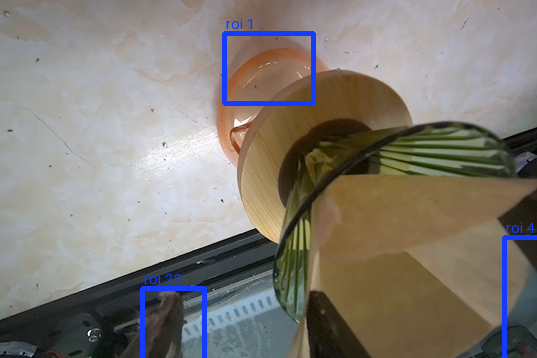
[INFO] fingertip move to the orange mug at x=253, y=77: 11 mm right, 48 mm up, 155 mm forward
